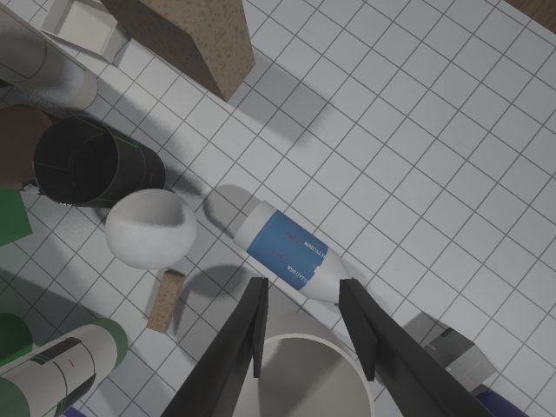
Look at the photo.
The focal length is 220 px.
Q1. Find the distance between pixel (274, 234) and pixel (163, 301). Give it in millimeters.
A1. 138 millimeters

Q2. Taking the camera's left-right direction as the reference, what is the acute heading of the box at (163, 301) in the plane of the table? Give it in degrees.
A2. 72 degrees

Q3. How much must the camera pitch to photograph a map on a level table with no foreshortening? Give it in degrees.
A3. 4 degrees

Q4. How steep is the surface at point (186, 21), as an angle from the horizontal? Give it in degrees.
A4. 0 degrees

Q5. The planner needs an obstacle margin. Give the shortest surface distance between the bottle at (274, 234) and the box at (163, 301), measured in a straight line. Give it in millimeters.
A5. 68 millimeters

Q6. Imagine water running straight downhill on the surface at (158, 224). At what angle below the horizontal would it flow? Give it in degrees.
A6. 36 degrees

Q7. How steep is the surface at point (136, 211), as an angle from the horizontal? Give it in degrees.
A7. 24 degrees

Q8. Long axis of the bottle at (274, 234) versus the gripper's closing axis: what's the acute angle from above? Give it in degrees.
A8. 35 degrees

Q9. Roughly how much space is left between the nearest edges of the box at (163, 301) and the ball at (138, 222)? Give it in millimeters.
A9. 16 millimeters

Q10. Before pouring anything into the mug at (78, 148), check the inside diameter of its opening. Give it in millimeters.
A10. 70 millimeters

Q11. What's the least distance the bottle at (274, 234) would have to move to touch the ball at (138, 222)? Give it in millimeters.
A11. 35 millimeters

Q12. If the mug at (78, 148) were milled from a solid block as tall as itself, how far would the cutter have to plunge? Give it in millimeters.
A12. 62 millimeters

